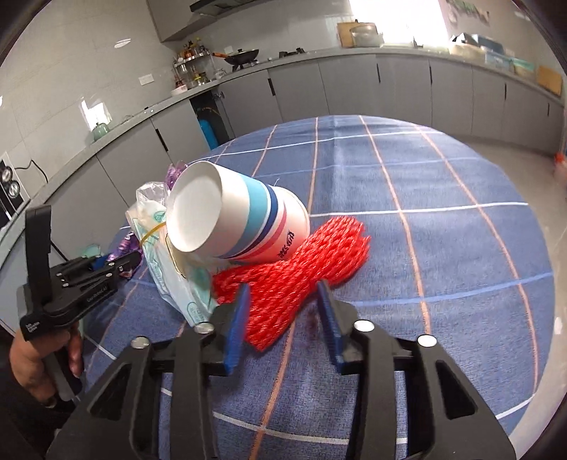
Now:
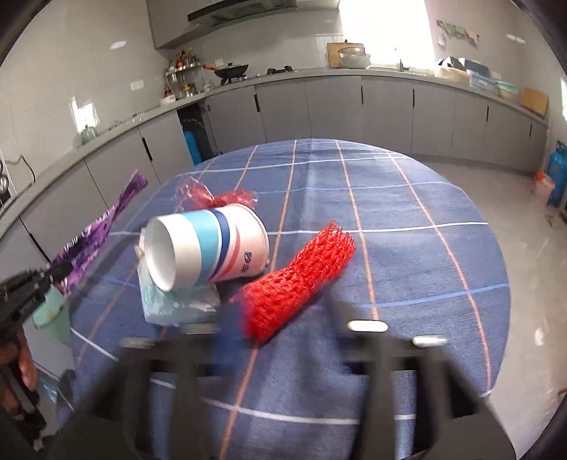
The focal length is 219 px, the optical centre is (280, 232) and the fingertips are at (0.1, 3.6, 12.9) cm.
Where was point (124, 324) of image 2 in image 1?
[135, 325]
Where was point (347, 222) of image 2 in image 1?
[383, 201]
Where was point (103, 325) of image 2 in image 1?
[113, 328]
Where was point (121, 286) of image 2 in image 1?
[134, 285]
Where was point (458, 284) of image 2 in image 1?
[508, 273]
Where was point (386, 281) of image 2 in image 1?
[435, 270]
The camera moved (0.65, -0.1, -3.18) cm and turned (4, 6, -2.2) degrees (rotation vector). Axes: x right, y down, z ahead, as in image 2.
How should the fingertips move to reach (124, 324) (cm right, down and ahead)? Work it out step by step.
Match in image 1: (135, 325)
Lens distortion: too large to triangulate
Depth by eye ≈ 16.9 cm
Right of the camera ≈ -16.1 cm
Down from the camera ≈ 9.6 cm
From the fingertips = (right, down, depth) - fingertips = (-16.1, 9.6, 16.9) - (0.1, 3.6, 12.9) = (-16.2, 6.0, 4.0) cm
Is that point where the fingertips would close? no
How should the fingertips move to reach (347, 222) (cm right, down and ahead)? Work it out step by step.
Match in image 1: (383, 201)
Lens distortion: too large to triangulate
Depth by eye ≈ 24.3 cm
Right of the camera ≈ 7.6 cm
Down from the camera ≈ -1.1 cm
From the fingertips = (right, down, depth) - fingertips = (7.6, -1.1, 24.3) - (0.1, 3.6, 12.9) = (7.5, -4.7, 11.4) cm
Is that point where the fingertips would close? no
